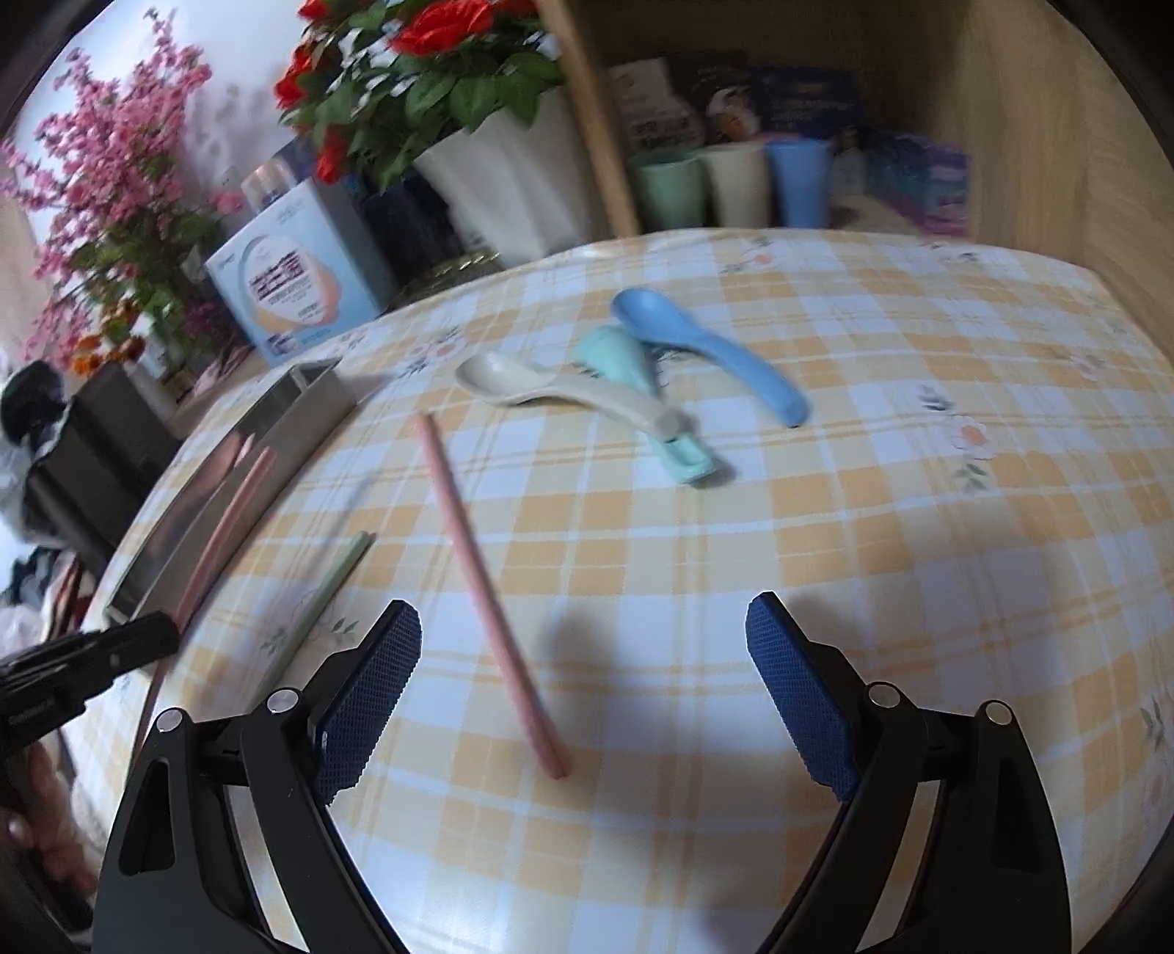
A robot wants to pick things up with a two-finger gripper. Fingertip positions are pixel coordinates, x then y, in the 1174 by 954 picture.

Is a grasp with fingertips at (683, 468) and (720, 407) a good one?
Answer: No

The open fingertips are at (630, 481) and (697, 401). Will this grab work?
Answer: No

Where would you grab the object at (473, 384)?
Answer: [[497, 424], [554, 360]]

